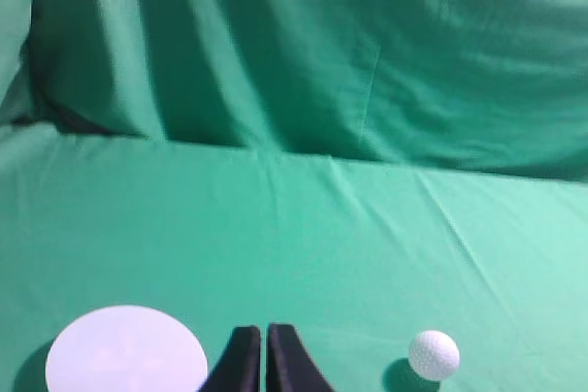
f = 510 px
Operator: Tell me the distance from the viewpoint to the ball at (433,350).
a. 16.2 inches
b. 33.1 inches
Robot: a.
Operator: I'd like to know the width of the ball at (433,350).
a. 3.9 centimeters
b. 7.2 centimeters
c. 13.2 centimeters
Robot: a.
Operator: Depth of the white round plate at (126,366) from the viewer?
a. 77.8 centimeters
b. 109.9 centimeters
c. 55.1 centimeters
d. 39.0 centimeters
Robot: d.
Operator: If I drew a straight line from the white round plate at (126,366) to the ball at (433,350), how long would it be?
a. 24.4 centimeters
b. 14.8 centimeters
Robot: a.
